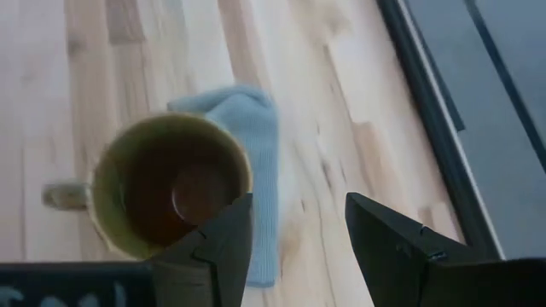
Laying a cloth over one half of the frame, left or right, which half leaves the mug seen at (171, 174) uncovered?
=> Right
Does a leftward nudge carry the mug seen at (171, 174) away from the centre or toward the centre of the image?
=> Away from the centre
